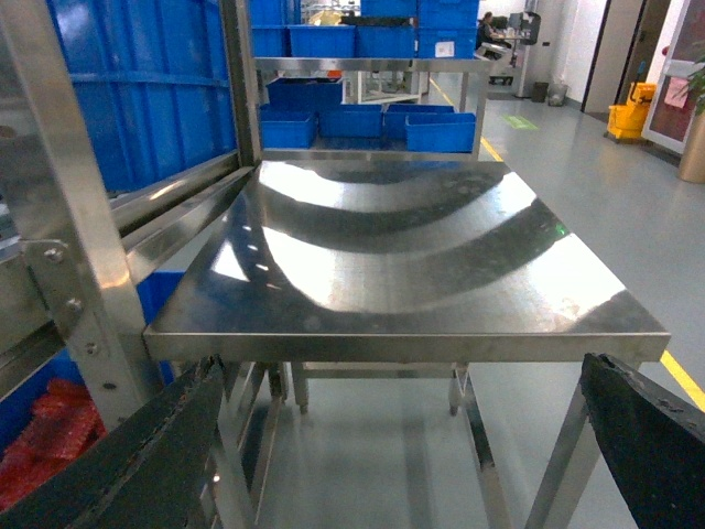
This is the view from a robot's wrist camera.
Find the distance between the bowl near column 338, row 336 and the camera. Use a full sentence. There isn't a bowl in this view.
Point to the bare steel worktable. column 398, row 248
